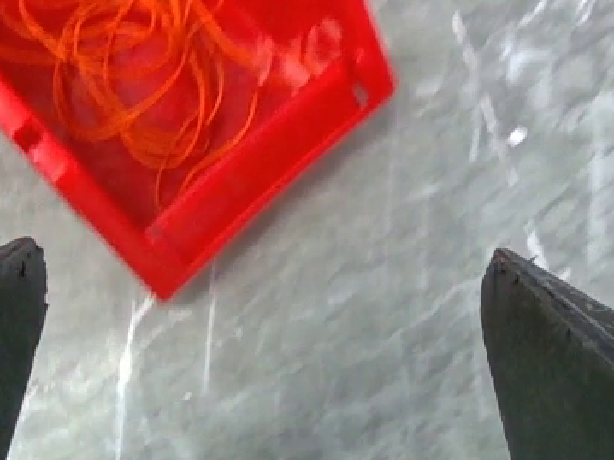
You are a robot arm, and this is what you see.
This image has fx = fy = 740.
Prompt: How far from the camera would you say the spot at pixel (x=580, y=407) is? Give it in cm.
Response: The camera is 10.1 centimeters from the spot at pixel (x=580, y=407).

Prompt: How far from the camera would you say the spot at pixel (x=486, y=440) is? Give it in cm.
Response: The camera is 28.5 centimeters from the spot at pixel (x=486, y=440).

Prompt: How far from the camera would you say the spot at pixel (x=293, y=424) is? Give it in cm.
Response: The camera is 27.8 centimeters from the spot at pixel (x=293, y=424).

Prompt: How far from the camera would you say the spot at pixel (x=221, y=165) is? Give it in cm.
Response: The camera is 24.9 centimeters from the spot at pixel (x=221, y=165).

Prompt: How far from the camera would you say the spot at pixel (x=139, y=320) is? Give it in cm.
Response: The camera is 28.0 centimeters from the spot at pixel (x=139, y=320).

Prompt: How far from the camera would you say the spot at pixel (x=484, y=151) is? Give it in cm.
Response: The camera is 31.1 centimeters from the spot at pixel (x=484, y=151).

